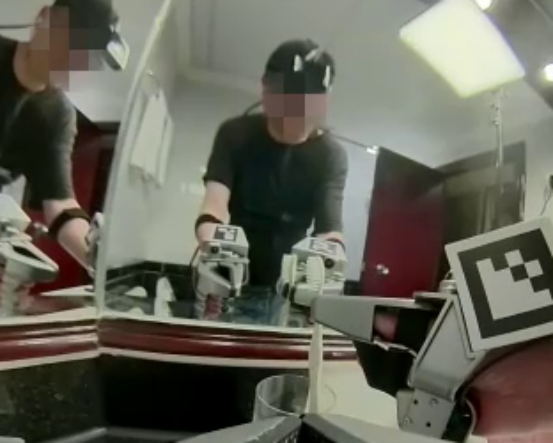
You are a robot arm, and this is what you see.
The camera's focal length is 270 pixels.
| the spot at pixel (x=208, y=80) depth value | 1.8 meters |
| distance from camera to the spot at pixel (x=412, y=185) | 1.9 meters |
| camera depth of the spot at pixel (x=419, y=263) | 1.8 meters |
